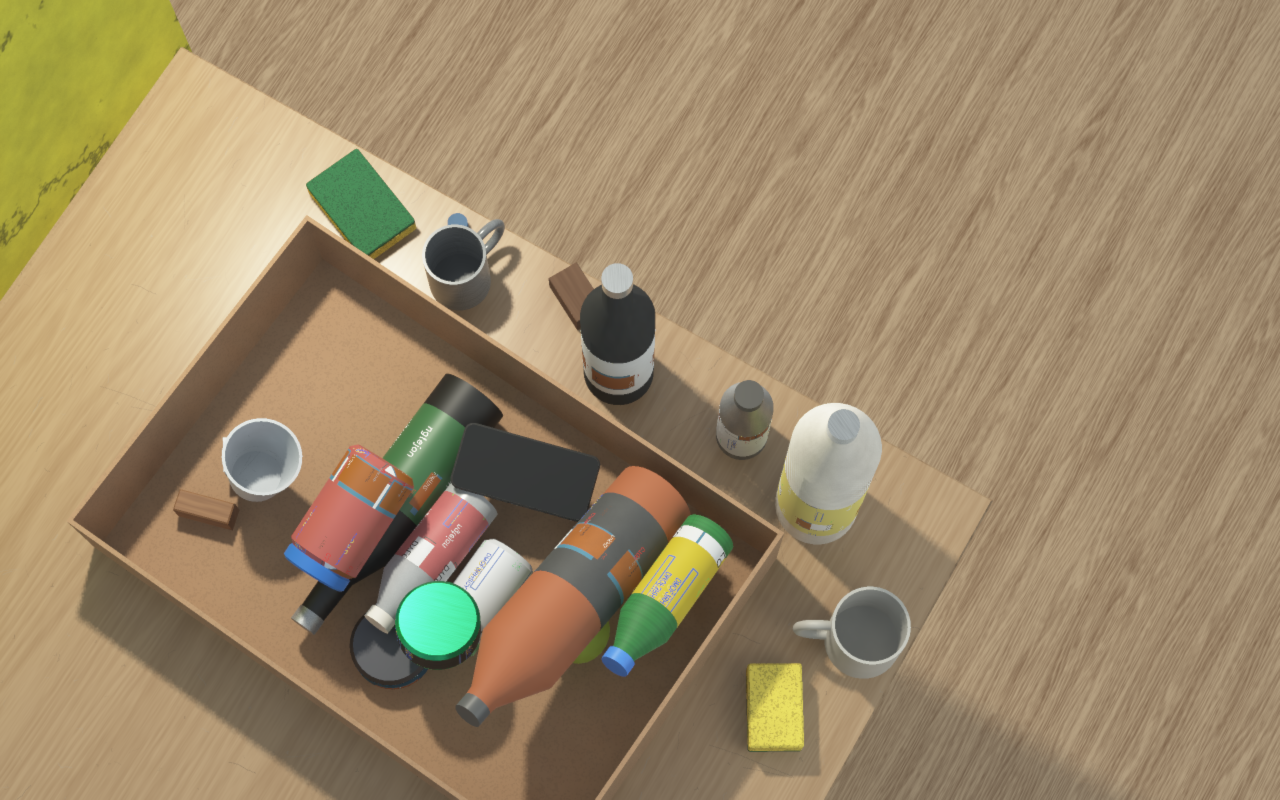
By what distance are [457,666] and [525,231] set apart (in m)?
1.122

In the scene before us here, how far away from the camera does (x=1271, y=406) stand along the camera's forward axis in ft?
10.488

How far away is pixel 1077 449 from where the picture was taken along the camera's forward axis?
3177 millimetres

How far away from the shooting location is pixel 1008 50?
11.010 feet

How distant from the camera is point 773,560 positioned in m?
2.294

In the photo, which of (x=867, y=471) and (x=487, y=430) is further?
(x=487, y=430)

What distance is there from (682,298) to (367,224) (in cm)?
92.1

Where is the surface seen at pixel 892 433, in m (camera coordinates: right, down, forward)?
(0.367, 0.049, 3.182)

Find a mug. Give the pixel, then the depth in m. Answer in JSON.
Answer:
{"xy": [862, 632], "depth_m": 2.289}

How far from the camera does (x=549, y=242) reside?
10.707 ft

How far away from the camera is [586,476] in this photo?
225.4cm

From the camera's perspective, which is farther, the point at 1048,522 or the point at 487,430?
the point at 1048,522

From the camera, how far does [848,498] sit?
84.09 inches

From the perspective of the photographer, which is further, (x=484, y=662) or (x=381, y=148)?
(x=381, y=148)

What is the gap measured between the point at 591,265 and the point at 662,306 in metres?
0.123

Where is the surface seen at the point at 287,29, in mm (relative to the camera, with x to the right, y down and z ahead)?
(-541, -568, 3360)

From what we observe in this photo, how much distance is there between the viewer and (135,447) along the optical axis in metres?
2.237

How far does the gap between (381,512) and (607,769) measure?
13.99 inches
